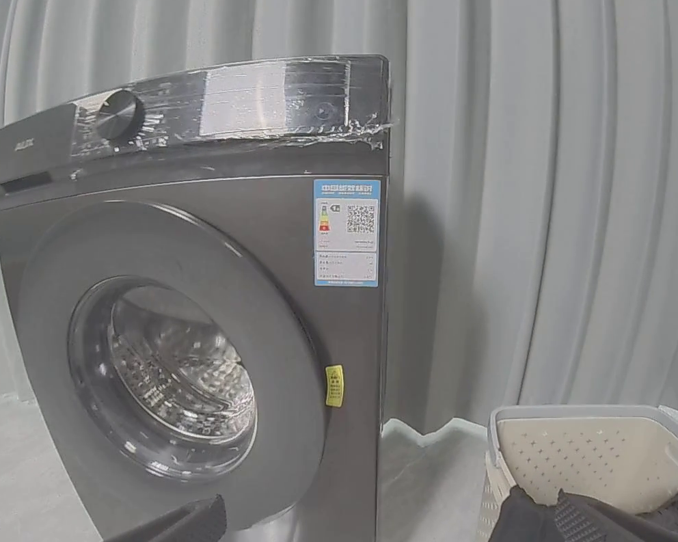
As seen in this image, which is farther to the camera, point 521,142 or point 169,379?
point 521,142

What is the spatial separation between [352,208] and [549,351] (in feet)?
2.859

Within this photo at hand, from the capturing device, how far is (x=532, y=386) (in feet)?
3.148

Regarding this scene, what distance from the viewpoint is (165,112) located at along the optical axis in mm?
361

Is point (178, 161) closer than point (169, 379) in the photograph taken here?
Yes

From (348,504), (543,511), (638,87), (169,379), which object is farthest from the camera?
(638,87)

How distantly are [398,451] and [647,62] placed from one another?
4.425 ft

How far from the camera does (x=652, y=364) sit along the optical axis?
870mm

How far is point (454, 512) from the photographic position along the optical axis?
686mm

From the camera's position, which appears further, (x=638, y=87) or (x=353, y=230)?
(x=638, y=87)

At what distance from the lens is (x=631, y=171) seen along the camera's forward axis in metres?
0.803

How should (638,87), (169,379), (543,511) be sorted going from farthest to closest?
1. (638,87)
2. (169,379)
3. (543,511)

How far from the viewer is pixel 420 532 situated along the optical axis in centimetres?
63.8

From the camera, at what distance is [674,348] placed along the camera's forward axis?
0.820 meters

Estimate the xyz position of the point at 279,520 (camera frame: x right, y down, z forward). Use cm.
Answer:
(-10.1, 37.2, 46.0)

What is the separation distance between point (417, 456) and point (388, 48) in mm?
1078

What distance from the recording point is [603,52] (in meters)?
0.712

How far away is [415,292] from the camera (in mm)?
926

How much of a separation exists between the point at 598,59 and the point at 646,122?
22.6 centimetres

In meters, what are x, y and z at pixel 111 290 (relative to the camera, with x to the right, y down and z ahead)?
(-0.296, 0.017, 0.428)

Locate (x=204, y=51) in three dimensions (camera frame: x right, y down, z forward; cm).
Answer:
(-34.9, -56.4, 83.2)

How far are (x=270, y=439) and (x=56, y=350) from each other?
0.335m

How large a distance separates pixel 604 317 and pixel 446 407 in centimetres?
56.1
